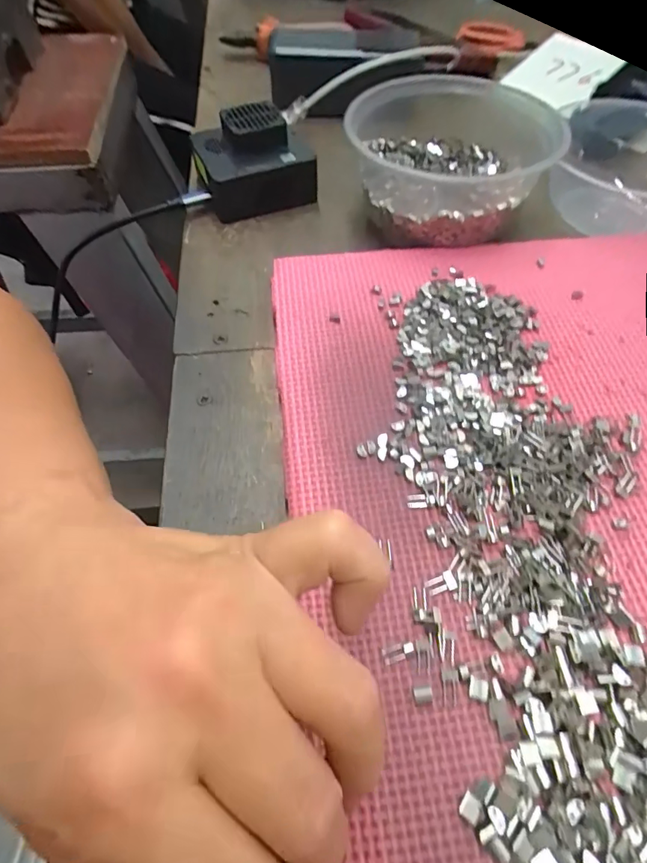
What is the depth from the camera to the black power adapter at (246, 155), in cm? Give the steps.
Edge pixels: (197, 175), (311, 149)
Real size parallel to the image plane ~ 8.7 cm
Size in the image = sqrt((311 - 197)**2 + (175 - 149)**2) = 117 px
Focal length ~ 480 px
Depth = focal length * real size / size in the image = 480 * 8.7 / 117 = 35.7 cm
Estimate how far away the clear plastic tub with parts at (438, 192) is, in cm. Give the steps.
Edge pixels: (343, 131), (570, 131)
Real size parallel to the image plane ~ 15.7 cm
Size in the image = 570 - 343 = 227 px
Depth = focal length * real size / size in the image = 480 * 15.7 / 227 = 33.2 cm
